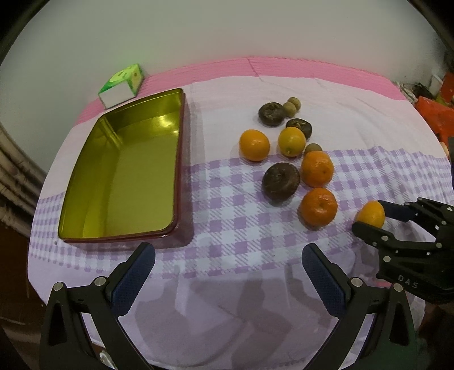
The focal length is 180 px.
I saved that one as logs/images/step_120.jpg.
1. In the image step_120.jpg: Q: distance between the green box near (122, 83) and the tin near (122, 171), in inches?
10.3
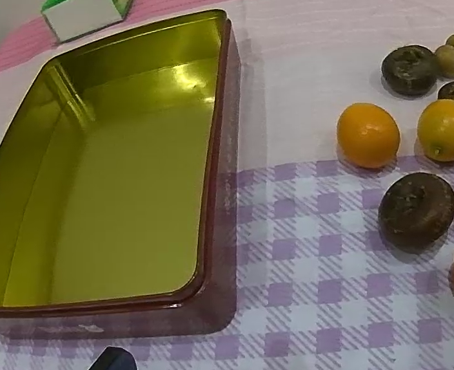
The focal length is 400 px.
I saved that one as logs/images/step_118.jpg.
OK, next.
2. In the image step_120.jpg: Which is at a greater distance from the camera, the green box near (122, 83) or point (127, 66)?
point (127, 66)
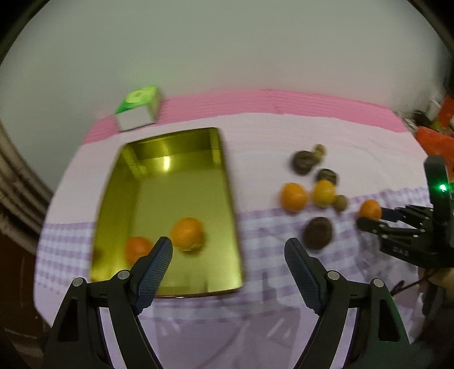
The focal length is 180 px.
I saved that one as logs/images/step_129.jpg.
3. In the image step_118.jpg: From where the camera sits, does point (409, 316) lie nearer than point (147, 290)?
yes
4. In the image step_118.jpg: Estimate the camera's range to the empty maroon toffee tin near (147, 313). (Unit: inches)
6.6
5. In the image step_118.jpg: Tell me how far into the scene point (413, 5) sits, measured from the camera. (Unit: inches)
13.0
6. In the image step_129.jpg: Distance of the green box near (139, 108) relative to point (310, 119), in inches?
16.0
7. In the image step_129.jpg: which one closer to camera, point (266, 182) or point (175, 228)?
point (175, 228)
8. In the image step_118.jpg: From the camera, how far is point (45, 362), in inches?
8.3
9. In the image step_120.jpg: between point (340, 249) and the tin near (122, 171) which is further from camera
tin near (122, 171)
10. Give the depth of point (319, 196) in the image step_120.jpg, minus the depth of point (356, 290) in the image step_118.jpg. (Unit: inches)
-1.3
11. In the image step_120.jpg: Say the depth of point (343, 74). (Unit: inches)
13.9
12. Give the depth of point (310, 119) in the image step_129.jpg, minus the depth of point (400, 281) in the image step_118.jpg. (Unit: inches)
7.2
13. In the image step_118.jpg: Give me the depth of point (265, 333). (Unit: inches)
7.3
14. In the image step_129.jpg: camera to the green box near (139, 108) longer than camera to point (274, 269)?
yes
